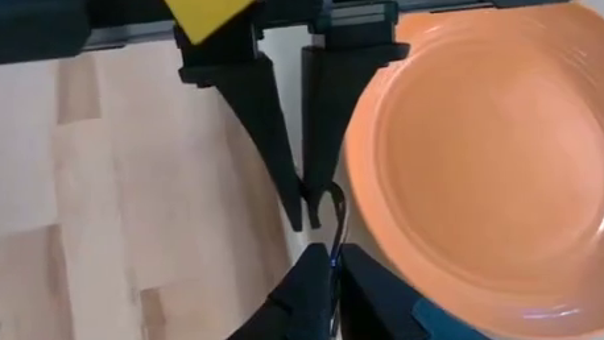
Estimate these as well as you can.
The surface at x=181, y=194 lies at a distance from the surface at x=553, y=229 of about 26 centimeters.
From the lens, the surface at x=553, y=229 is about 30 centimeters away.
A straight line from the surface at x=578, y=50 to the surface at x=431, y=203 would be 16 centimeters long.
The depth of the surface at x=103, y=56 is 32 centimeters.
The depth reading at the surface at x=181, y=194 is 29 centimeters.
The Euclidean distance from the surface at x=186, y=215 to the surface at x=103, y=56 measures 14 centimeters.
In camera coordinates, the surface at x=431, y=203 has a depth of 30 centimeters.
